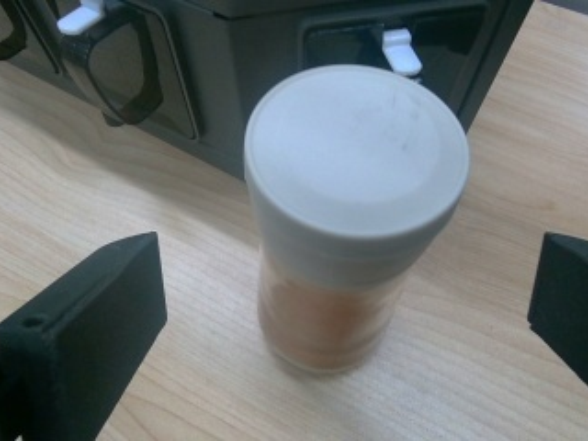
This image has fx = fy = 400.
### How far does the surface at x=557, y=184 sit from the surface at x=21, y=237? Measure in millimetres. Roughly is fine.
314 mm

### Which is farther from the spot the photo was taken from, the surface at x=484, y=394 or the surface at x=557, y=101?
the surface at x=557, y=101

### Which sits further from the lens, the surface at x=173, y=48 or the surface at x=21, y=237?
the surface at x=21, y=237

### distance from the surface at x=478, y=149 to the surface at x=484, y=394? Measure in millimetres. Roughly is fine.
152 mm

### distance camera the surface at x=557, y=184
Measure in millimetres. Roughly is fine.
241 mm

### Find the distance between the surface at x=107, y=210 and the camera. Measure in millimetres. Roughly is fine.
230 mm

